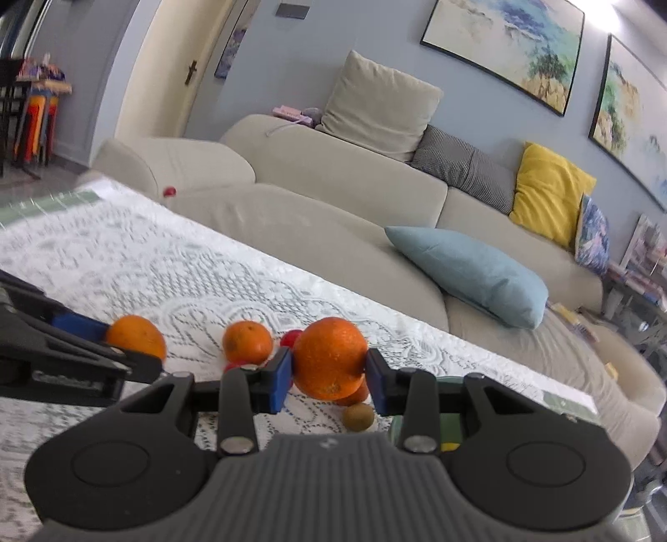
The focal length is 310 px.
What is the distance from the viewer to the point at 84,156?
1628 millimetres

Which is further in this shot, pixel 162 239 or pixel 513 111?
pixel 513 111

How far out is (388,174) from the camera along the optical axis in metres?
1.200

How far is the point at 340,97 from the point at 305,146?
284mm

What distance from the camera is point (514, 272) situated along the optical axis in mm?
672

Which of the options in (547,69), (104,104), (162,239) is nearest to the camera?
(162,239)

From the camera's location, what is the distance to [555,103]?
1049 millimetres

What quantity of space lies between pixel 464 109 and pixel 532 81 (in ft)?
1.399

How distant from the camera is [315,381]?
141mm

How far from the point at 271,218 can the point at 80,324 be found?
1.972 ft

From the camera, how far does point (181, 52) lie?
1945 millimetres

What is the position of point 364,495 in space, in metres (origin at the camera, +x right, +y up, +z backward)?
(0.005, -0.033, -0.040)

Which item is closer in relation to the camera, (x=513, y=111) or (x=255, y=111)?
(x=513, y=111)

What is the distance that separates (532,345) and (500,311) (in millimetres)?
129

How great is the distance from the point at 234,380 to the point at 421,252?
0.716 metres

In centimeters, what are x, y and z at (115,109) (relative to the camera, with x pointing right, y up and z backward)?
(-156.4, 125.0, -162.9)

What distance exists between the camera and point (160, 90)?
201.9 cm

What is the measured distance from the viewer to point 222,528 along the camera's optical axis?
0.032 metres

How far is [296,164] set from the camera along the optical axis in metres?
1.217

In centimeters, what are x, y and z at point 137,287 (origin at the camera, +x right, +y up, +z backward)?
(-22.8, -0.8, -32.2)

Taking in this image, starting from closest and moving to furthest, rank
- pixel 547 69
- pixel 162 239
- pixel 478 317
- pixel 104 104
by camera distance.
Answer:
pixel 162 239 → pixel 478 317 → pixel 547 69 → pixel 104 104

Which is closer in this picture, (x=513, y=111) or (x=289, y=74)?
(x=513, y=111)

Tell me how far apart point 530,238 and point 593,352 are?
58.4cm
